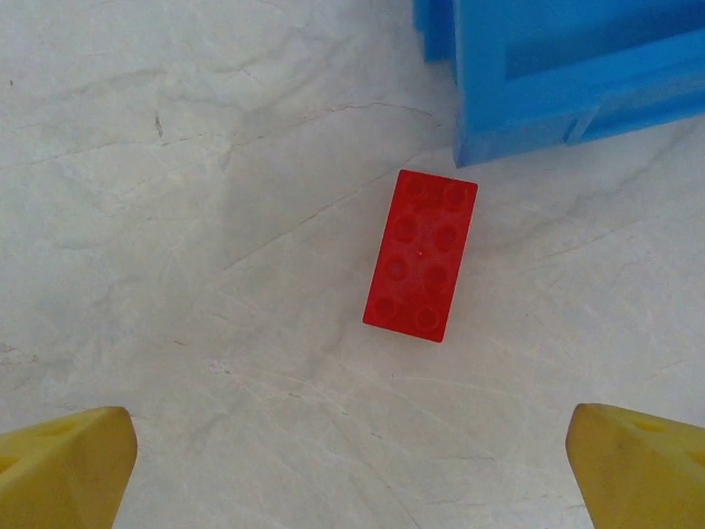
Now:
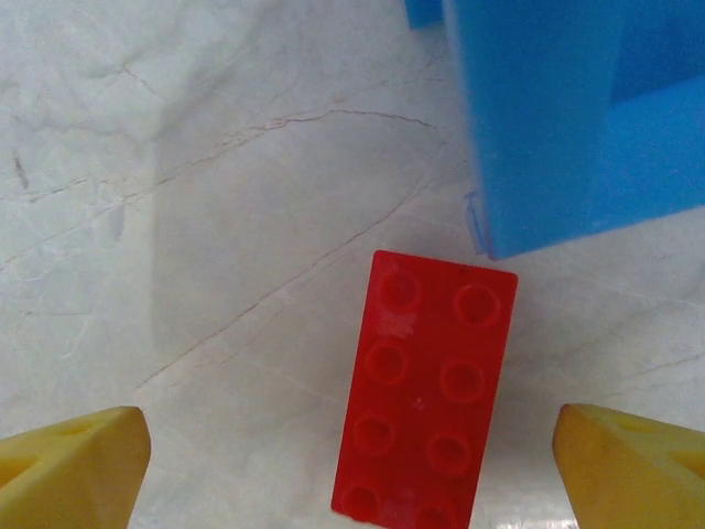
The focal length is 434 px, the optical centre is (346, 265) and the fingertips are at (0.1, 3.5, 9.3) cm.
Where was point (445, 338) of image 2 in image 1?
[438, 214]
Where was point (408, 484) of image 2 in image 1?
[413, 297]
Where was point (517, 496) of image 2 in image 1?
[474, 334]
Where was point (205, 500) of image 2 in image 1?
[265, 346]
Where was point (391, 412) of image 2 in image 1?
[405, 256]
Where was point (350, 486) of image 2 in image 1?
[379, 299]
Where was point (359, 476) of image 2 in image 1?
[384, 294]
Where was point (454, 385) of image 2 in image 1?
[442, 237]
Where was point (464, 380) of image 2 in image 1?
[448, 234]
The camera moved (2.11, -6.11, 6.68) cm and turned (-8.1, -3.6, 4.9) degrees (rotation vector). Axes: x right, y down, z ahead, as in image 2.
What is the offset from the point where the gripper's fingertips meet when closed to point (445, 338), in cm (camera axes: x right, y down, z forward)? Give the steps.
Same point in image 1: (438, 214)
Lens distortion: small
Corrected for the turn = (438, 214) rotated by (8.1, 3.6, -4.9) degrees = (462, 140)
Disparity in y = 140 - 338 = -198 px
Pixels from centre = 140 - 265 = -125 px
Depth = (focal length * move down - pixels from centre * move ahead) / disparity = (434 * (-6.11) - (-125) * 6.68) / (-198) = (-2651.74 - (-835)) / (-198) = -1816.74 / (-198) = 9.2 cm
Right of the camera = (x - centre x) * depth / focal length = (445 - 346) * 9.2 / 434 = 2.1 cm
Down from the camera = (y - centre y) * depth / focal length = (338 - 265) * 9.2 / 434 = 1.5 cm
Offset = (right, down, depth) - fingertips = (2.1, 1.5, 9.2) - (0.1, 3.5, 9.3) = (2.0, -2.0, -0.1) cm
Between the fingers? maybe
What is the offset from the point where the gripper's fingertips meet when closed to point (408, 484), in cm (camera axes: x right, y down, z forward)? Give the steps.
Same point in image 1: (413, 297)
Lens distortion: small
Corrected for the turn = (413, 297) rotated by (8.1, 3.6, -4.9) degrees = (441, 229)
Disparity in y = 229 - 484 = -255 px
Pixels from centre = 229 - 265 = -36 px
Depth = (focal length * move down - pixels from centre * move ahead) / disparity = (434 * (-6.11) - (-36) * 6.68) / (-255) = (-2651.74 - (-240.48)) / (-255) = -2411.26 / (-255) = 9.5 cm
Right of the camera = (x - centre x) * depth / focal length = (408 - 346) * 9.5 / 434 = 1.4 cm
Down from the camera = (y - centre y) * depth / focal length = (484 - 265) * 9.5 / 434 = 4.8 cm
Offset = (right, down, depth) - fingertips = (1.4, 4.8, 9.5) - (0.1, 3.5, 9.3) = (1.3, 1.3, 0.2) cm
Between the fingers? maybe
